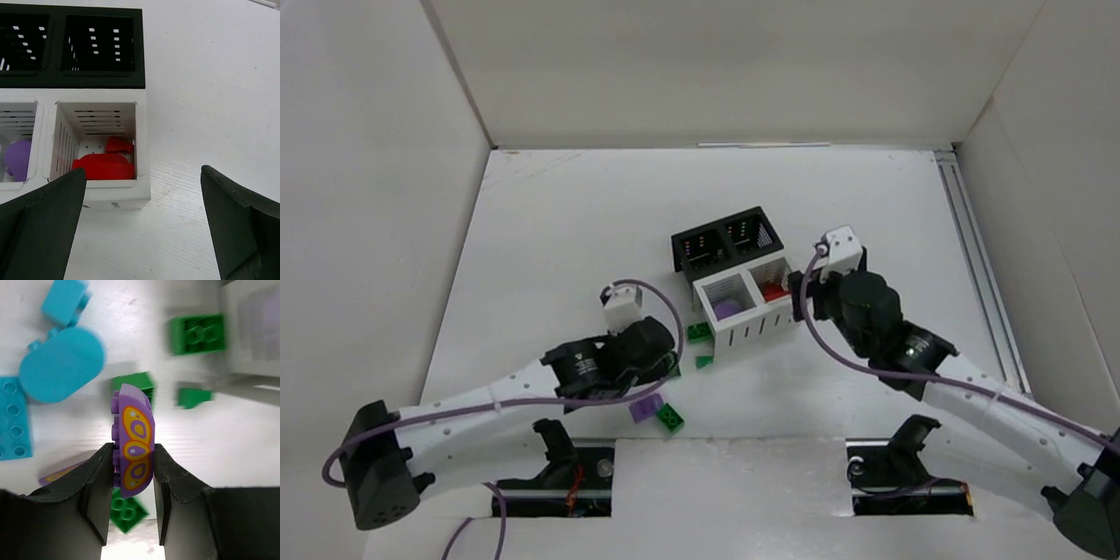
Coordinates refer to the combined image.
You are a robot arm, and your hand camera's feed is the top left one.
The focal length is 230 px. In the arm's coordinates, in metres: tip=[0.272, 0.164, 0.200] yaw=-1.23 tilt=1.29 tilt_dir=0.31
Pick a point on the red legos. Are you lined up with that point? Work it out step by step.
Red legos: at (105, 164)
Spot straight below the gripper: (140, 188)
Error right in the picture ≈ -0.035 m
Error up in the picture ≈ 0.033 m
Picture right, in the arm's axes = (cos(yaw), sin(yaw)) = (cos(-1.23), sin(-1.23)) = (0.334, -0.942)
Picture up, in the arm's axes = (-sin(yaw), cos(yaw)) = (0.942, 0.334)
Move = error right × picture right + error up × picture up = -0.035 × (0.334, -0.942) + 0.033 × (0.942, 0.334) = (0.019, 0.044) m
Goal = tip + move = (0.272, 0.164) + (0.019, 0.044) = (0.291, 0.208) m
Length of the move = √(0.019² + 0.044²) = 0.048 m
Lined up (within 0.02 m)? 0.048 ≥ 0.02, so no
